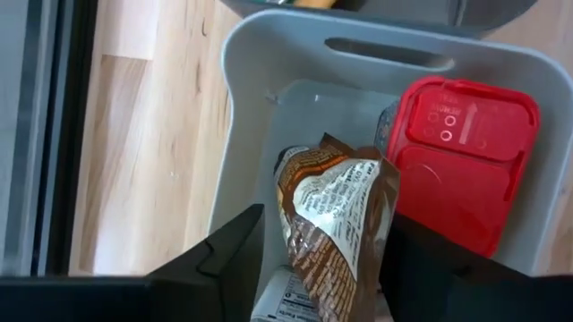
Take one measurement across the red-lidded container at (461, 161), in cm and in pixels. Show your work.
Actual size ~ 4.7 cm
Edge pixels: (389, 135), (519, 180)
Size in pixels = sqrt((519 - 389)**2 + (180 - 135)**2) = 138 px
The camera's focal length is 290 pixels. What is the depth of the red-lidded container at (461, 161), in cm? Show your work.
Distance from the camera = focal length * actual size / size in pixels = 290 * 4.7 / 138 = 9.9 cm
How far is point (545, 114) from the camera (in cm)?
10.9
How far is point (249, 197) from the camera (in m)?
0.196
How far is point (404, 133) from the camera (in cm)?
11.0
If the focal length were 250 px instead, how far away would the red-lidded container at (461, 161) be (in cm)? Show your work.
Distance from the camera = focal length * actual size / size in pixels = 250 * 4.7 / 138 = 8.5 cm
